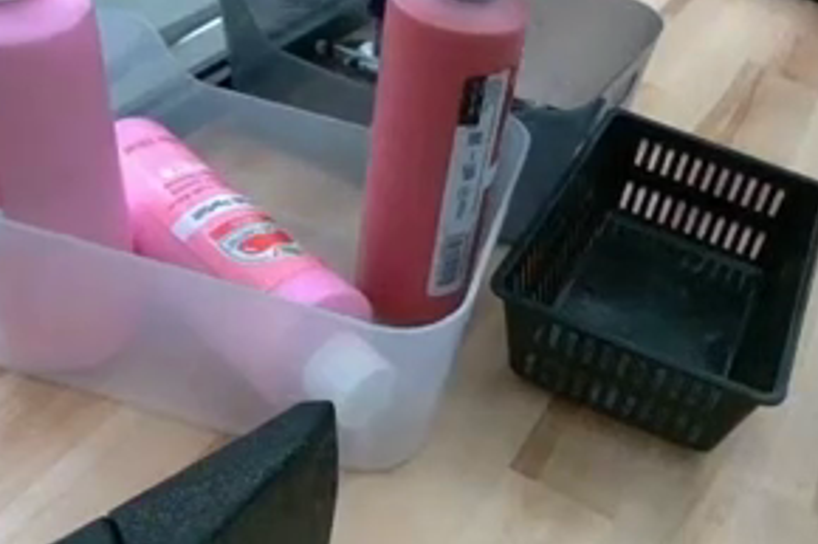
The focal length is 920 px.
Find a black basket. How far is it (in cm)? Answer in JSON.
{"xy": [655, 277], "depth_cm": 43.9}
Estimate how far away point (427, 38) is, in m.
0.300
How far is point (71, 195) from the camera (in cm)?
29.1
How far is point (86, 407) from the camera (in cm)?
33.0
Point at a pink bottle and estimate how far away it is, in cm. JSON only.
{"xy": [455, 15], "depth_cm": 29.8}
